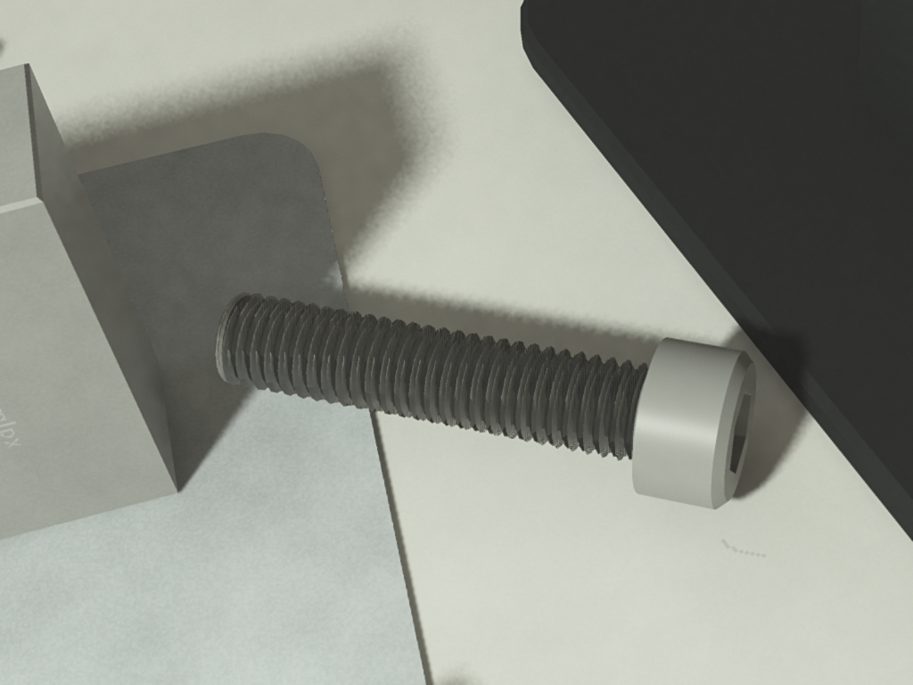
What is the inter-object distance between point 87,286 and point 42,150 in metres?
0.026

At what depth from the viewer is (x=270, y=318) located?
359mm

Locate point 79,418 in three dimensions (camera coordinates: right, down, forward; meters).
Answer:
(-0.073, 0.015, 0.340)

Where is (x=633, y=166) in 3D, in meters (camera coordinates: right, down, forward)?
(0.040, -0.040, 0.396)

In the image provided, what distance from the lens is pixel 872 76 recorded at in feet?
1.279

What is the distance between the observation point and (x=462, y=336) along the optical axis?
1.169ft

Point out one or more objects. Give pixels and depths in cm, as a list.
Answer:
- bolt (510, 389): 34.4 cm

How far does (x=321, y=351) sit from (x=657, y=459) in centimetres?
7.2

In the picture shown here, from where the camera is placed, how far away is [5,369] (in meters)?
0.325

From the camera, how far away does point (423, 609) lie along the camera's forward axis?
13.50 inches

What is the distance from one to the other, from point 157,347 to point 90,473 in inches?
1.81

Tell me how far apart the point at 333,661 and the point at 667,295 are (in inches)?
4.32

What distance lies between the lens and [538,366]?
1.122 feet

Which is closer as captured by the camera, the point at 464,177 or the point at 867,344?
the point at 867,344

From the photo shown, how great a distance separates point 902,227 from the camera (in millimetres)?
373

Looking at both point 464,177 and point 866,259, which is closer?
point 866,259

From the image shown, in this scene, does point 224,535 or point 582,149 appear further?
point 582,149

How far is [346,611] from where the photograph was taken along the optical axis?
1.124ft
